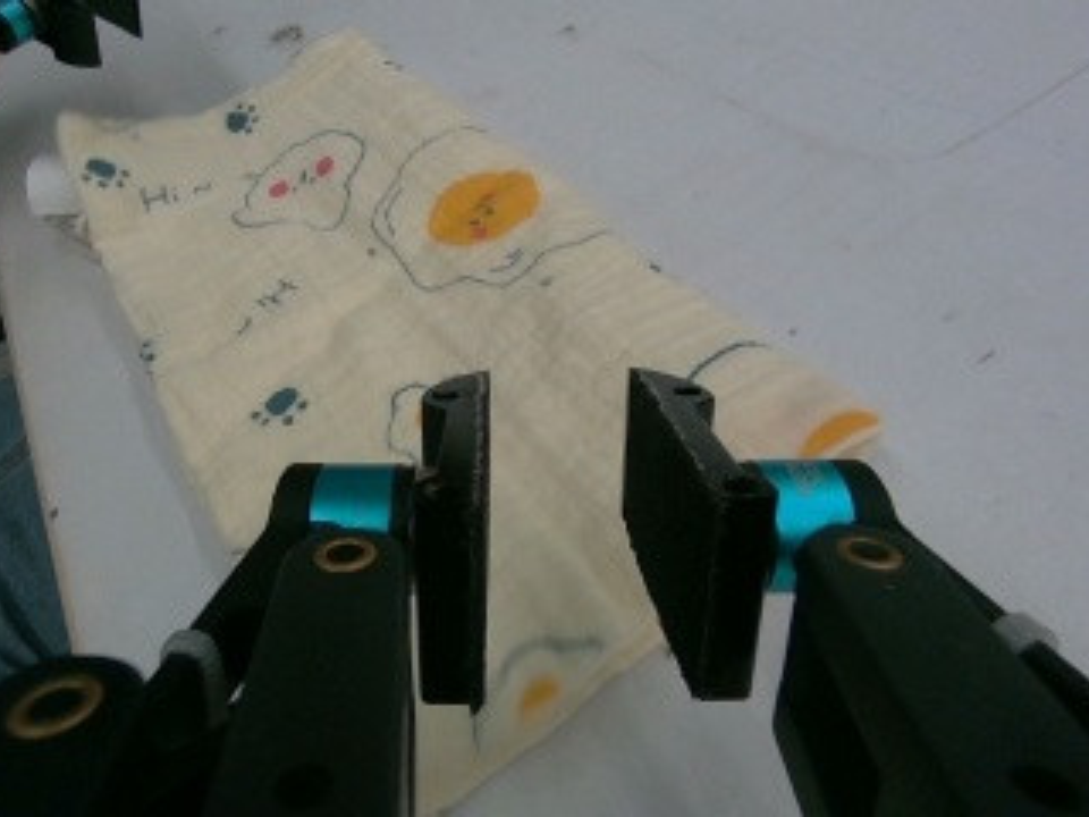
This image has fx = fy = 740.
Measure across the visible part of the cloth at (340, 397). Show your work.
Real size ≈ 14.9 cm
Edge pixels: (204, 500), (591, 210)
Size in pixels = √((591 - 204)² + (500 - 210)²) = 484 px
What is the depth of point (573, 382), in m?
0.201
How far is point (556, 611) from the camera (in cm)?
16.4
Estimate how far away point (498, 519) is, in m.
0.181
